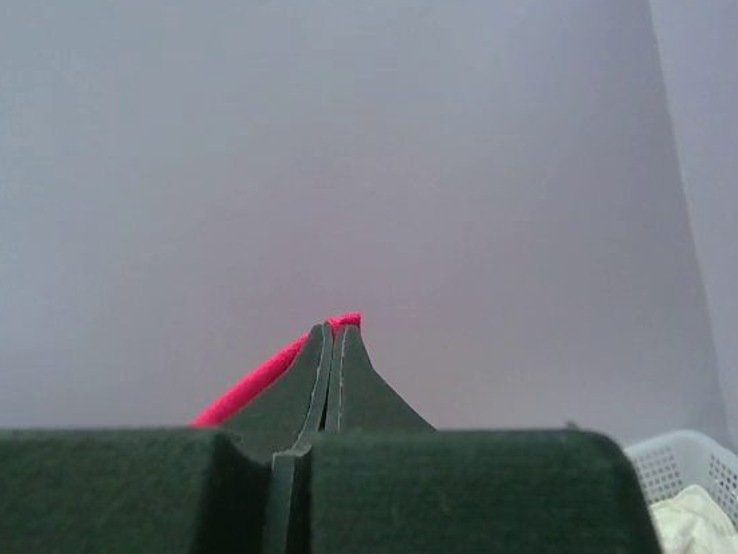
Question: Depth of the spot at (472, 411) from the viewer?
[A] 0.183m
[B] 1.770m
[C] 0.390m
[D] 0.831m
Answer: D

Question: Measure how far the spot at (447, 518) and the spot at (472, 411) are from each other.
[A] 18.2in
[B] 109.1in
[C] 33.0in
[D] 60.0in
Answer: C

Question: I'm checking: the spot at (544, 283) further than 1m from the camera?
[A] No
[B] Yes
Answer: A

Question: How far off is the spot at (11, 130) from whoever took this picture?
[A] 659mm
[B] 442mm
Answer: A

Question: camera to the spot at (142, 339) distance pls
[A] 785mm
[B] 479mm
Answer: A

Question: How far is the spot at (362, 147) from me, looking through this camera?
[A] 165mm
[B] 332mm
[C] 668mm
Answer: C

